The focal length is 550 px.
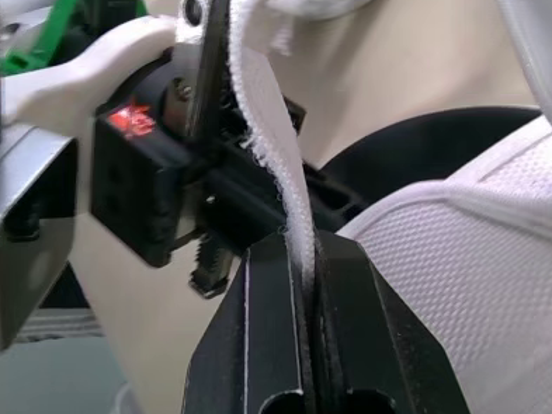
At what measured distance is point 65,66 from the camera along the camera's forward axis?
0.481 feet

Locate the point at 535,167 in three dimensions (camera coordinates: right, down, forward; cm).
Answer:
(5.1, -0.8, 10.9)

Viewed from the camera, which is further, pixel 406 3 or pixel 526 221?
pixel 406 3

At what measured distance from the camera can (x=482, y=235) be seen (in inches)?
4.27

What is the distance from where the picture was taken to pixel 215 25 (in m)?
0.135

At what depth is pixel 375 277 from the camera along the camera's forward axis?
0.078m

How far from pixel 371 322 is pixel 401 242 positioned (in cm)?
5.8

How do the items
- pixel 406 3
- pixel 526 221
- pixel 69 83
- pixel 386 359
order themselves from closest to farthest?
pixel 386 359
pixel 526 221
pixel 69 83
pixel 406 3

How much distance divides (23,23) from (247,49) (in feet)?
0.500

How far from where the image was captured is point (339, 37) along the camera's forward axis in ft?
0.737

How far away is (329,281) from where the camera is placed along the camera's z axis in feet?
0.247

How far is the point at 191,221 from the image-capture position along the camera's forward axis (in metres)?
0.156

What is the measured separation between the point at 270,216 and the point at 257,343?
0.254 ft

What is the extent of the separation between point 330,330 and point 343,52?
0.567ft

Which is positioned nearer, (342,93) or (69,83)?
(69,83)

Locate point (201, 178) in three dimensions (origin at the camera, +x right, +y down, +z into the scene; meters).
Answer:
(-0.020, -0.008, 0.150)

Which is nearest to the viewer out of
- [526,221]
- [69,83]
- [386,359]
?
[386,359]

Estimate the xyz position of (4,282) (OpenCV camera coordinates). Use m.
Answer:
(-0.055, 0.015, 0.110)

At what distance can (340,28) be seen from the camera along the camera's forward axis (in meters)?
0.225

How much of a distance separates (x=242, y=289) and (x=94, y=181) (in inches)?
3.68

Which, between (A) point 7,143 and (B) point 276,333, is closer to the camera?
(B) point 276,333

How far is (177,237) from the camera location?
15.4cm
